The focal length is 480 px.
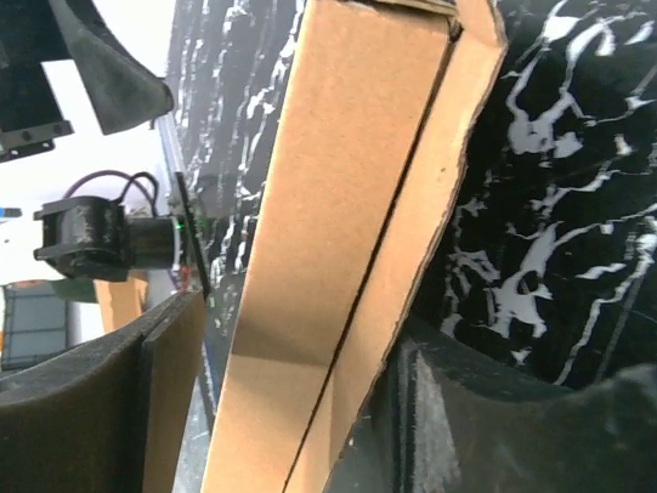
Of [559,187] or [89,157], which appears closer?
[559,187]

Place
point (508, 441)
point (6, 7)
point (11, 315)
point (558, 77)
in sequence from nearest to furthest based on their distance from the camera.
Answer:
point (508, 441) → point (558, 77) → point (6, 7) → point (11, 315)

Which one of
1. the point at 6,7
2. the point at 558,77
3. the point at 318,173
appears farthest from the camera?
the point at 6,7

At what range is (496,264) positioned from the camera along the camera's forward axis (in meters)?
0.16

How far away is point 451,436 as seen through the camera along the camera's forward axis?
0.07 meters

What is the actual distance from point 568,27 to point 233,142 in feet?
1.00

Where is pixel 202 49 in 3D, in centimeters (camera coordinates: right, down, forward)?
(-13.1, -20.5, 48.7)

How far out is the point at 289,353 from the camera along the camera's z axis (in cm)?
13.8

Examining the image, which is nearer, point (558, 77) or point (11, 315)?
point (558, 77)

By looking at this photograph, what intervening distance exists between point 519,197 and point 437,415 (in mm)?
95

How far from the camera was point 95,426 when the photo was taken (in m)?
0.07

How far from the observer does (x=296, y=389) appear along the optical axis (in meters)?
0.14

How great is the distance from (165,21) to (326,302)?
2.150 ft

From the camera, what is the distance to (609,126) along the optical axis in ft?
0.41

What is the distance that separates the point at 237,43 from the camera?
38.6 cm

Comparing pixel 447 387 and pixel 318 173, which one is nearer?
pixel 447 387

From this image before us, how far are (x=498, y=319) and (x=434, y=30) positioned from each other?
9.8 cm

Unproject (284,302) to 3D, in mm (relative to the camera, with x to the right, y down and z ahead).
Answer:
(-12, 15, 130)

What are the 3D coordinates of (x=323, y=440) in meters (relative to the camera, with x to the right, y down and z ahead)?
(-0.002, 0.057, 0.141)

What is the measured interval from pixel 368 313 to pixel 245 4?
1.078 feet

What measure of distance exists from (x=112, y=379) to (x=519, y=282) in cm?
12.0

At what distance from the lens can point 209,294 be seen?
48.3 centimetres

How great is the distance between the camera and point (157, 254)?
529mm
